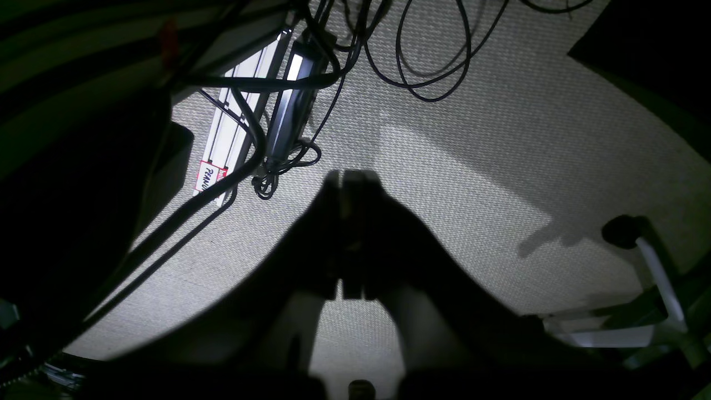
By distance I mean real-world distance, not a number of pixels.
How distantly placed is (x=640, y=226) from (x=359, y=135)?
0.688 metres

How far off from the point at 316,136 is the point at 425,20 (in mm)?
270

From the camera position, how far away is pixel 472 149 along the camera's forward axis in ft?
1.996

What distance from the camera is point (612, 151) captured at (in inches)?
23.99

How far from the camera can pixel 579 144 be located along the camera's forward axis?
23.64 inches

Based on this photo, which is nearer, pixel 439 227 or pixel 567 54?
pixel 567 54

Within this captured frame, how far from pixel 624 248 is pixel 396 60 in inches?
29.92

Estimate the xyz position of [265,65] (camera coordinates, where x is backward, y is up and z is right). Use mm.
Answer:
(-493, 219, -147)

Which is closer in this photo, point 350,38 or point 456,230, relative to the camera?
point 350,38

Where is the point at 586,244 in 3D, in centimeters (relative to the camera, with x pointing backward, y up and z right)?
(-76.6, -11.1, 58.1)

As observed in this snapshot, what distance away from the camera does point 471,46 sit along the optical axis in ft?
1.644

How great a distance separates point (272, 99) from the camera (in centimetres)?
55.9

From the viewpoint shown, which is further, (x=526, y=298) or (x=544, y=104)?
(x=526, y=298)

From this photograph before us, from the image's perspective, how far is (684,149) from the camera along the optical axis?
23.92 inches

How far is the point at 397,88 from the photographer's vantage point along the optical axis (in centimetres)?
53.9

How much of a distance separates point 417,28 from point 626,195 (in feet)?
1.976

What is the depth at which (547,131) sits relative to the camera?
58.5 cm

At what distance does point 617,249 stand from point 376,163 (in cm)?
67.7

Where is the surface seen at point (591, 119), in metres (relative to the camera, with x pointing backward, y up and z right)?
(-0.571, 0.152, 0.443)

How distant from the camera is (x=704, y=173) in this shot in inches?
25.18

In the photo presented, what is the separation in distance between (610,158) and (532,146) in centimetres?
17.2
